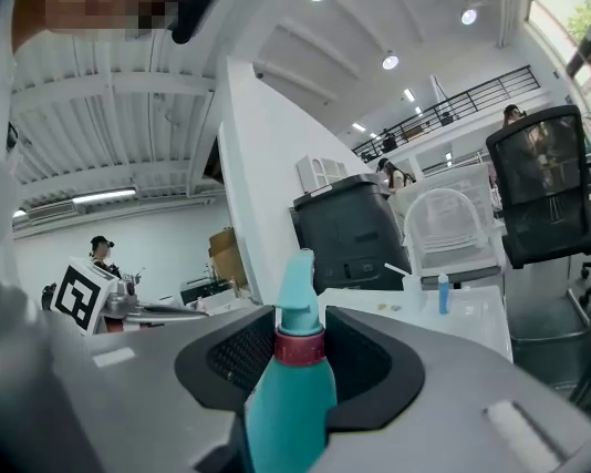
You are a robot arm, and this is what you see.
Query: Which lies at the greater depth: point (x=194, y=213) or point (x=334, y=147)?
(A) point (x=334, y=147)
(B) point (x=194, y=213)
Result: B
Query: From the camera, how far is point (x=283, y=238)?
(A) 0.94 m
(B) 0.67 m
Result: A
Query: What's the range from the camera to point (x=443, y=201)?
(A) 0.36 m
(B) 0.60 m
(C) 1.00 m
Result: B
